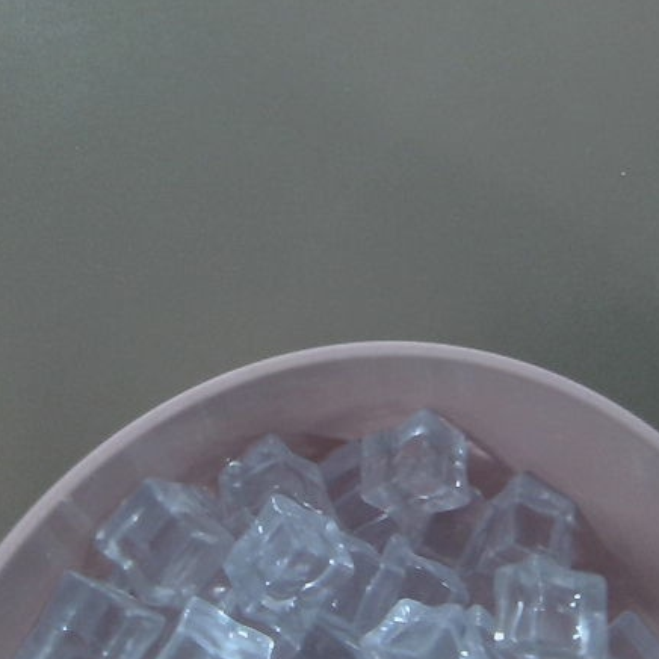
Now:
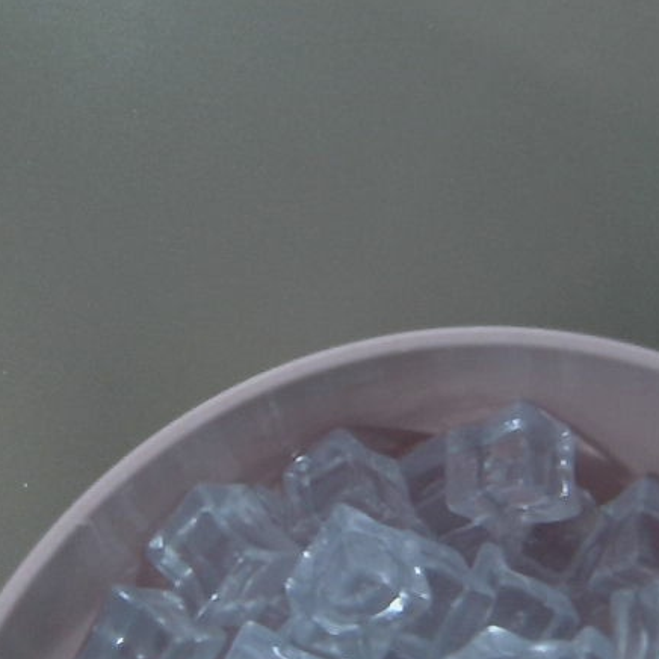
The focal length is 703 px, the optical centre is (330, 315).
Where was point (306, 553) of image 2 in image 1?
[239, 542]
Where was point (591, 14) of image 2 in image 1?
[481, 87]
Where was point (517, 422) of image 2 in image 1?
[421, 428]
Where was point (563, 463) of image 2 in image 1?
[457, 463]
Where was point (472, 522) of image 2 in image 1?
[382, 513]
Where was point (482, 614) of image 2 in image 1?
[394, 590]
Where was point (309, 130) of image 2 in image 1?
[239, 173]
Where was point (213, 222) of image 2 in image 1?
[151, 252]
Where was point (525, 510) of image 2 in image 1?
[426, 500]
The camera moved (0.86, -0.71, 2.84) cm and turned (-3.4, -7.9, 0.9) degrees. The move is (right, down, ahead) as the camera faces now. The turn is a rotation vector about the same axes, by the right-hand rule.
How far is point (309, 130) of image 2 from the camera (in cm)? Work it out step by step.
Match in image 1: (239, 173)
Lens distortion: small
Corrected for the turn = (239, 173) rotated by (3.4, 7.9, -0.9) degrees = (333, 131)
Disparity in x = 333 - 309 = 24 px
Pixels from centre = 333 - 330 = 3 px
Depth = (focal length * move right - pixels from centre * move ahead) / disparity = (703 * 0.86 - 3 * 2.84) / 24 = (604.58 - 8.52) / 24 = 596.06 / 24 = 24.8 cm
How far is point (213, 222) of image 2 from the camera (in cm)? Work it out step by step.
Match in image 1: (151, 252)
Lens distortion: small
Corrected for the turn = (151, 252) rotated by (3.4, 7.9, -0.9) degrees = (249, 214)
Disparity in x = 249 - 213 = 36 px
Pixels from centre = 249 - 330 = -81 px
Depth = (focal length * move right - pixels from centre * move ahead) / disparity = (703 * 0.86 - (-81) * 2.84) / 36 = (604.58 - (-230.04)) / 36 = 834.62 / 36 = 23.2 cm
